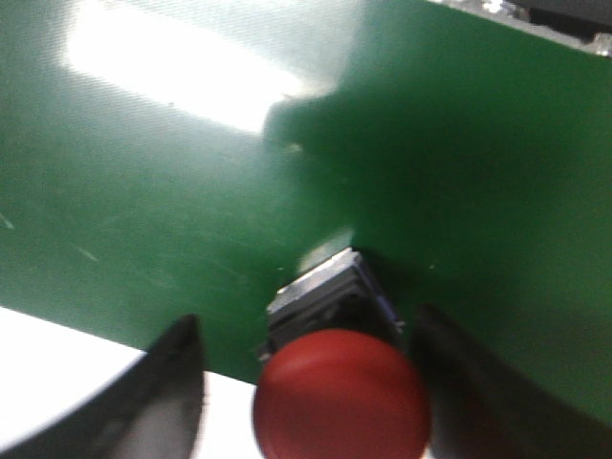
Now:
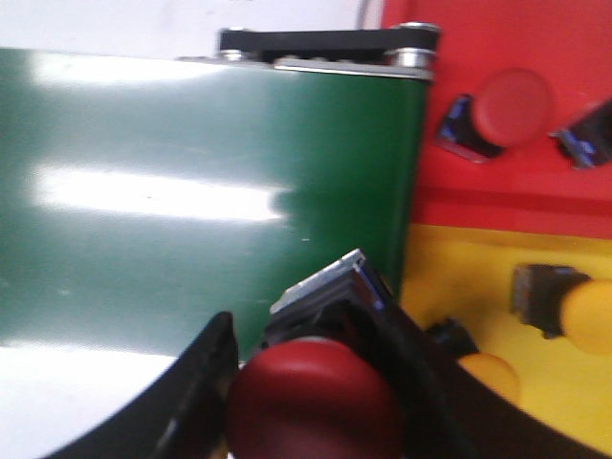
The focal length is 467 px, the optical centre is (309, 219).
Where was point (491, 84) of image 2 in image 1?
out of view
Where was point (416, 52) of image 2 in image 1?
out of view
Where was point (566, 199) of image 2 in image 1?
out of view
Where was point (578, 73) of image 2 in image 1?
out of view
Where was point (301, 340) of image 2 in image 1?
on the gripper
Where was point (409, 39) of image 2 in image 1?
out of view
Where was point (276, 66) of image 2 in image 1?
[592, 45]
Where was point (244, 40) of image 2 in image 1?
out of view
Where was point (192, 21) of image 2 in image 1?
out of view
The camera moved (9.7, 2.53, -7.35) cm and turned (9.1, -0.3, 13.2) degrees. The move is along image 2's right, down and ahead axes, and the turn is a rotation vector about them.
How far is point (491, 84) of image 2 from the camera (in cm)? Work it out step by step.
Match in image 1: out of view, so can't triangulate
Depth by eye ≈ 22.6 cm
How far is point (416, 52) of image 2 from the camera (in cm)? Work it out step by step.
Match in image 1: out of view, so can't triangulate
Depth by eye ≈ 23.4 cm
